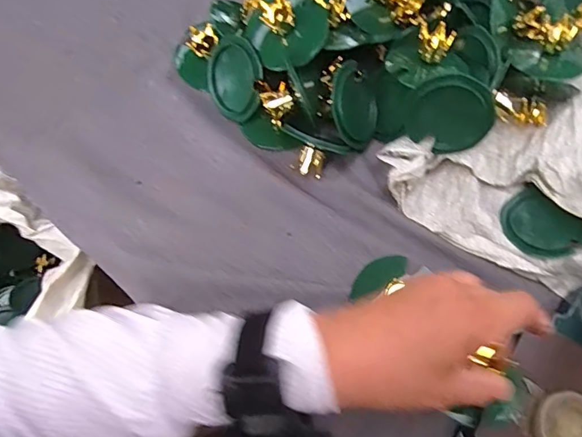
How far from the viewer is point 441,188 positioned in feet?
1.38

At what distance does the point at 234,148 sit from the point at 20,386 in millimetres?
264

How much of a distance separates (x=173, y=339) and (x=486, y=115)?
0.979 feet

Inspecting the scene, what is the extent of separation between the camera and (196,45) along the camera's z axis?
461 mm

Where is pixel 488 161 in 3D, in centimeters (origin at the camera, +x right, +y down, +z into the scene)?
(19.1, -5.5, 41.9)

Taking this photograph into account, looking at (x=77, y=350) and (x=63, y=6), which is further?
(x=63, y=6)

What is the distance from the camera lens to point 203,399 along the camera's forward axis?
0.775ft

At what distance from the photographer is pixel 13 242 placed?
2.600 ft

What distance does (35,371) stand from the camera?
0.791 ft

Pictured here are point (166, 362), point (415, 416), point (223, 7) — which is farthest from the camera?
point (223, 7)

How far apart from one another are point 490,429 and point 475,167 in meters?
0.23

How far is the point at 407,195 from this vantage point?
0.41 m

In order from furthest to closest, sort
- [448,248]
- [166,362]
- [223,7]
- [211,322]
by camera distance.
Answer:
[223,7]
[448,248]
[211,322]
[166,362]

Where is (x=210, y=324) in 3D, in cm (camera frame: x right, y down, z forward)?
(-4.4, 6.0, 25.9)

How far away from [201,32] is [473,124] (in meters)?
0.27

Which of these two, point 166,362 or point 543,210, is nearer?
point 166,362

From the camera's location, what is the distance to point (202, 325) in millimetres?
257

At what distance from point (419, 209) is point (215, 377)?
25.1 cm

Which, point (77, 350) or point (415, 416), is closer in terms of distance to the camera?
point (77, 350)

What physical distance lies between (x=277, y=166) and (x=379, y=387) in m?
0.24

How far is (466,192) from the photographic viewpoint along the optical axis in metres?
0.41

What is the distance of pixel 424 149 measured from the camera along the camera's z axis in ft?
1.33

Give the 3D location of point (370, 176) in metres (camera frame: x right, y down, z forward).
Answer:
(0.076, -0.040, 0.424)
